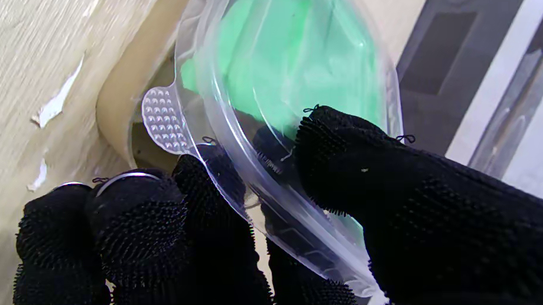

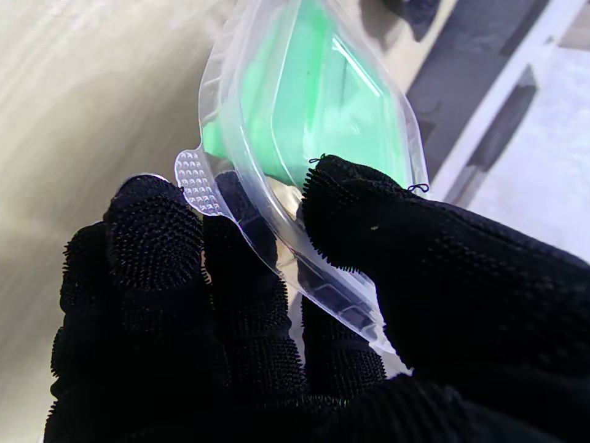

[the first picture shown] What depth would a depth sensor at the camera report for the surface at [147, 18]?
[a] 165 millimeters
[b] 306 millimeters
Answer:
[a] 165 millimeters
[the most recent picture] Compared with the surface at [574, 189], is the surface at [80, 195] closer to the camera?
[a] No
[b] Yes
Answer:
[b] Yes
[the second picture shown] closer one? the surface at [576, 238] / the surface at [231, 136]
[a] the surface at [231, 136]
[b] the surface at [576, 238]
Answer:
[a] the surface at [231, 136]
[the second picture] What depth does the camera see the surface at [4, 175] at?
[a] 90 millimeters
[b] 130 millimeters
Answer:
[b] 130 millimeters
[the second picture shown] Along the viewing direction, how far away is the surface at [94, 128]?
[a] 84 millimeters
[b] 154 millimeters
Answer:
[b] 154 millimeters
